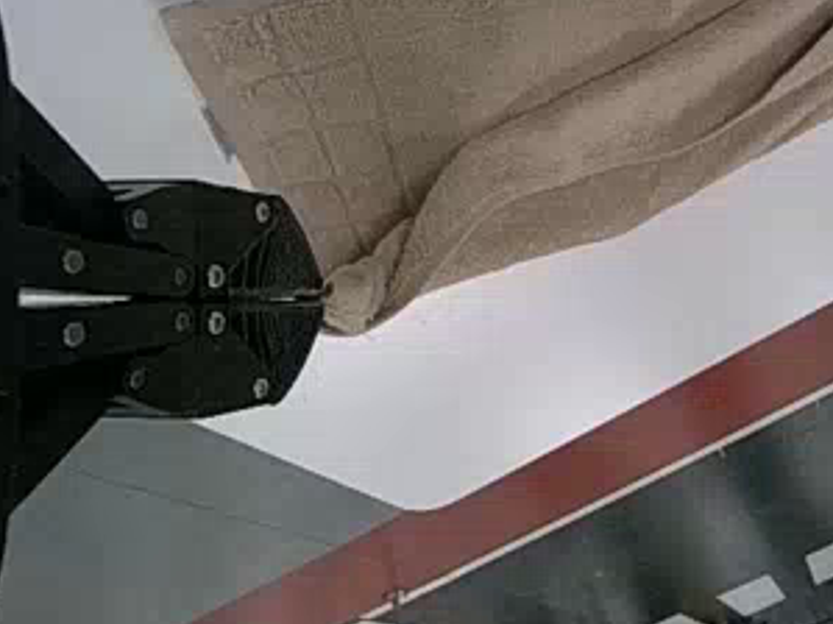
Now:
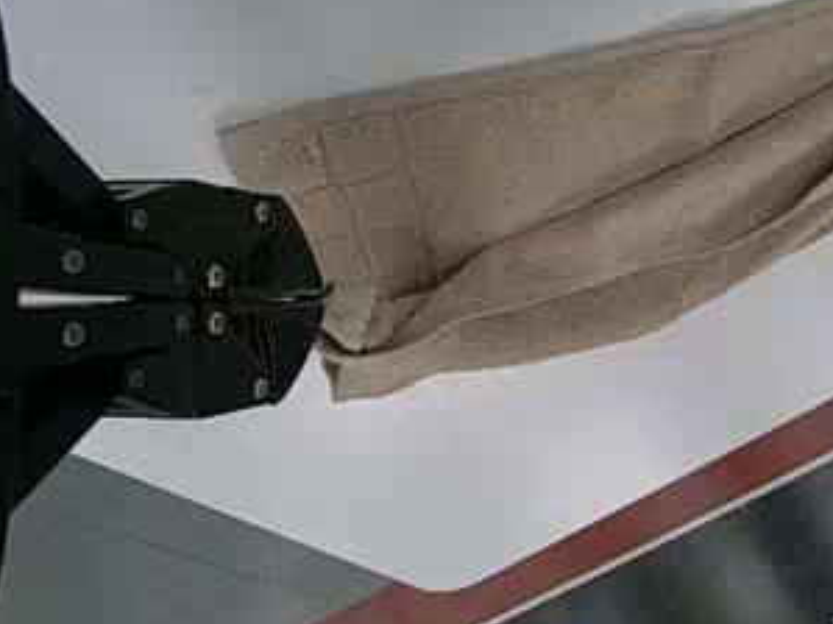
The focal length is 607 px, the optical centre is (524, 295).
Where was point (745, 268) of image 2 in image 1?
[712, 171]
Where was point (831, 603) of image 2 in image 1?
[804, 541]
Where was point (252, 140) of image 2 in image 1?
[197, 22]
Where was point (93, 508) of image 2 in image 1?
[77, 458]
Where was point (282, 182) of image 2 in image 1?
[232, 68]
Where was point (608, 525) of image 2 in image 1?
[591, 469]
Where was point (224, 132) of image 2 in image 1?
[167, 12]
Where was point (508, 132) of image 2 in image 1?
[467, 15]
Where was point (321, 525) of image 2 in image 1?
[297, 442]
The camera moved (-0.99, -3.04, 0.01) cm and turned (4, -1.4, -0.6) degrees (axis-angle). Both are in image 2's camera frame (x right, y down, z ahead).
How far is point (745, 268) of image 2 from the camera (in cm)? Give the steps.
Match in image 1: (712, 171)
Lens distortion: small
Without the rotation = (712, 171) rotated by (-4, 1.4, 0.6) degrees = (727, 216)
Disparity in y = 216 - 268 = -52 px
Pixels from centre = 216 - 295 = -79 px
Depth = (focal length * move down - pixels from centre * move ahead) / disparity = (607 * (-3.04) - (-79) * 0.01) / (-52) = (-1845.28 - (-0.79)) / (-52) = -1844.49 / (-52) = 35.5 cm
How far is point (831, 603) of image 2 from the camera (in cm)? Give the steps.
Match in image 1: (804, 541)
Lens distortion: small
Without the rotation = (804, 541) rotated by (-4, 1.4, 0.6) degrees = (829, 598)
Disparity in y = 598 - 603 = -5 px, too small to triangulate
Depth by eye ≈ 510.4 cm
